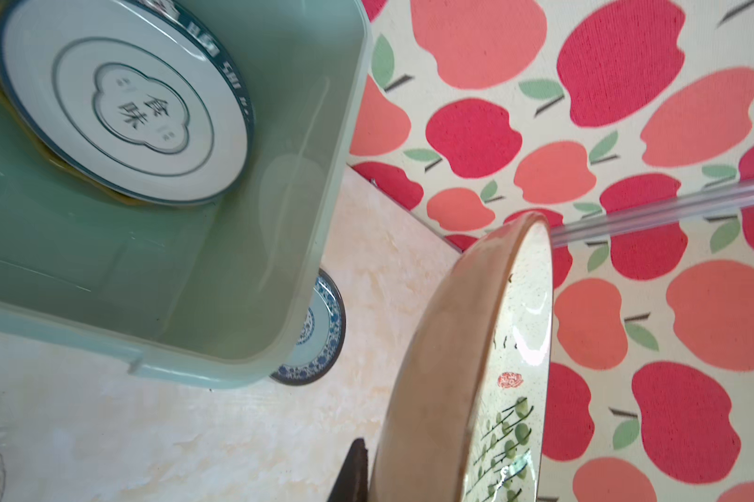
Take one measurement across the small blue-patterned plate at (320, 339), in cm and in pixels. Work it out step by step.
Real span ≈ 13.4 cm
Opposite edges: (295, 384), (338, 292)
Span in the image = sqrt((338 - 295)^2 + (384 - 292)^2) = 102 px
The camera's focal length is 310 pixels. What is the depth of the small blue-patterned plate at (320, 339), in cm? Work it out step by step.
Distance from the camera = focal length * real span / span in the image = 310 * 13.4 / 102 = 40.7 cm
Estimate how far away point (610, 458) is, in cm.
60.5
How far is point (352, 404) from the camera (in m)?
0.477
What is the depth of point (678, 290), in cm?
60.7
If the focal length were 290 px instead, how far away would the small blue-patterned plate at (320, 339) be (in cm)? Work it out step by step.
Distance from the camera = focal length * real span / span in the image = 290 * 13.4 / 102 = 38.1 cm
